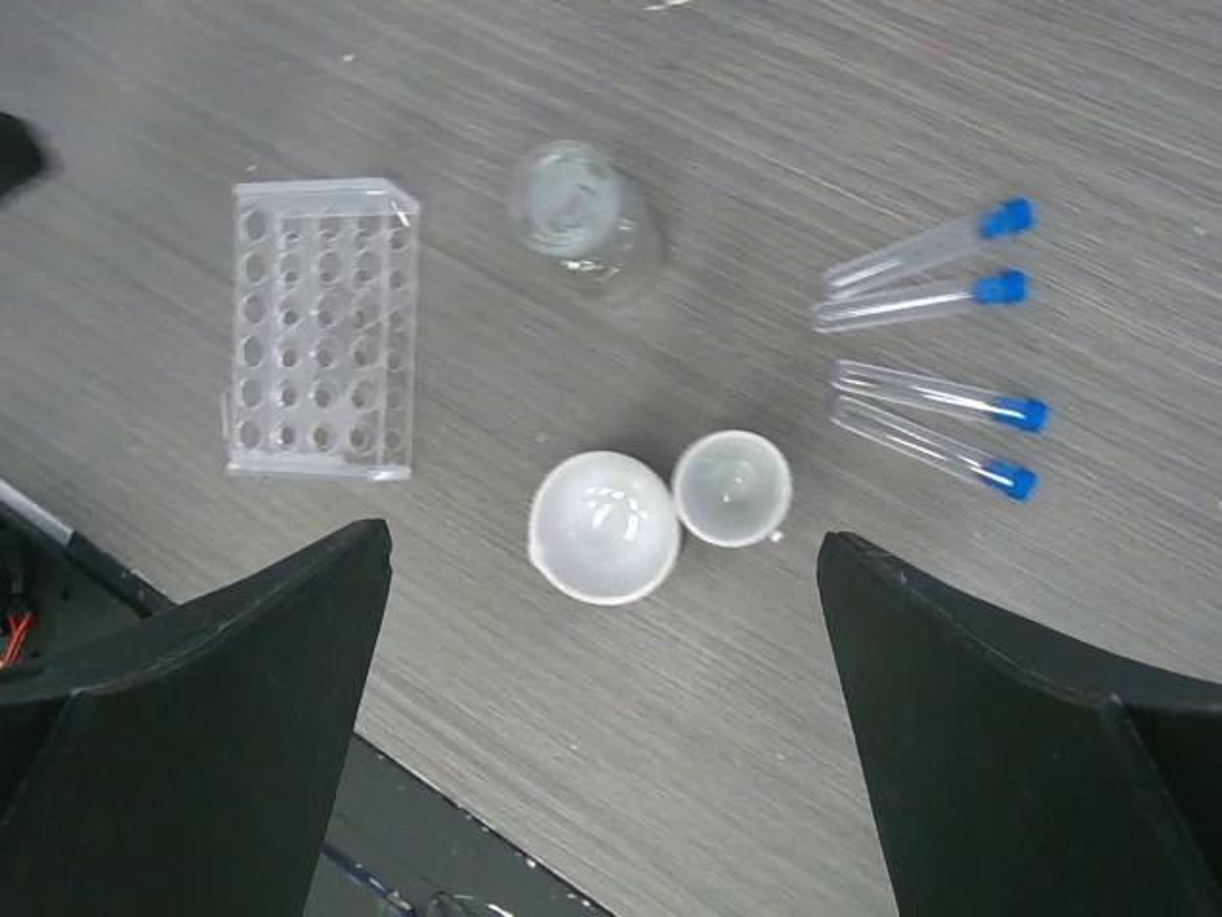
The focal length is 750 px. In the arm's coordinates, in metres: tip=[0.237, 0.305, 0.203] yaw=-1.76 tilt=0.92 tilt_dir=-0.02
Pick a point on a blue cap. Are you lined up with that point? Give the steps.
Blue cap: at (1012, 218)
Where the gripper would land, going straight down: (689, 512)
Gap right in the picture ≈ 0.126 m
Gap up in the picture ≈ 0.118 m
Picture right, in the arm's axes = (cos(yaw), sin(yaw)) = (cos(-1.76), sin(-1.76)) = (-0.188, -0.982)
Picture up, in the arm's axes = (-sin(yaw), cos(yaw)) = (0.982, -0.188)
Move = gap right × picture right + gap up × picture up = 0.126 × (-0.188, -0.982) + 0.118 × (0.982, -0.188) = (0.092, -0.146) m
Target = tip + move = (0.237, 0.305) + (0.092, -0.146) = (0.329, 0.159) m
Length of the move = √(0.092² + (-0.146)²) = 0.173 m
Lined up (within 0.02 m)? 0.173 ≥ 0.02, so no
